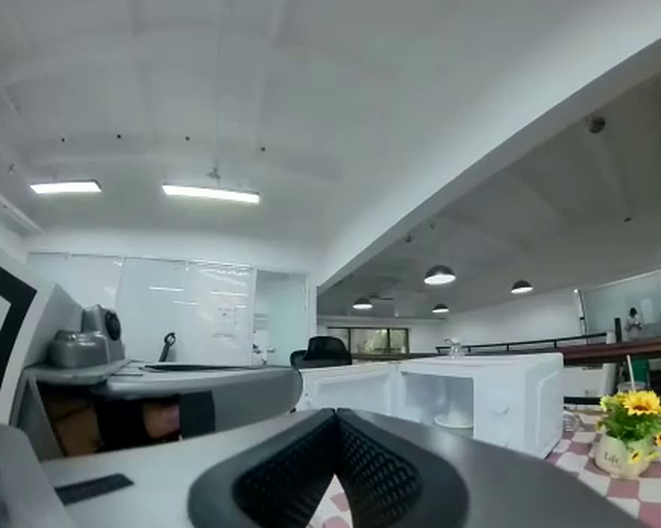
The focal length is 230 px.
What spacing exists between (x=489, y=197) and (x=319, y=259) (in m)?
3.000

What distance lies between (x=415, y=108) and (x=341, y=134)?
1231 mm

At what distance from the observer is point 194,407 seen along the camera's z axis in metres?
0.074

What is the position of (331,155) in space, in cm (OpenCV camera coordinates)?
(0.4, -159.1, 329.2)

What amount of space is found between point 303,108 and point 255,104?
581 millimetres

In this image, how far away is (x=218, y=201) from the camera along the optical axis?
3747 mm

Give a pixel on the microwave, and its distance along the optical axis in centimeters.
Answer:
[485, 396], 36.9 centimeters

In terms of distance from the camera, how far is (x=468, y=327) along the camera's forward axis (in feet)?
18.238

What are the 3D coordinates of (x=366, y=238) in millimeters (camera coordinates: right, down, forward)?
(402, -297, 2590)

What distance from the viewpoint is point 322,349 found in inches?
62.82

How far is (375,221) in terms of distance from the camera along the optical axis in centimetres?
243.9

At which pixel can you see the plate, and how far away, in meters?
(454,420), 0.534 meters

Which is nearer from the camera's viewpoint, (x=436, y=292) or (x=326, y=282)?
(x=326, y=282)

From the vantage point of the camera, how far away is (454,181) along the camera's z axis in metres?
1.477

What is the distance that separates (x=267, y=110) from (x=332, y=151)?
1.048 meters

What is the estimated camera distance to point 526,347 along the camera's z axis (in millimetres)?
3957

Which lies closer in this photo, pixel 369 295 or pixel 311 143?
pixel 311 143

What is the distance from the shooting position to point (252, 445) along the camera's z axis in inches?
2.47

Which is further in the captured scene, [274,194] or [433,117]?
[274,194]
